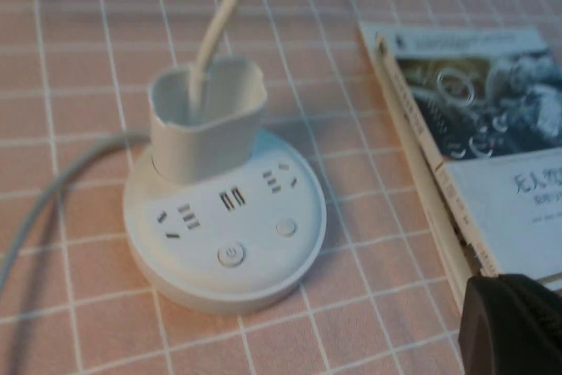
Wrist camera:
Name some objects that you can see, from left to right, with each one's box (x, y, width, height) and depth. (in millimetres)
white round power strip: [123, 131, 203, 183], 302 mm
white plug: [123, 57, 203, 257], 308 mm

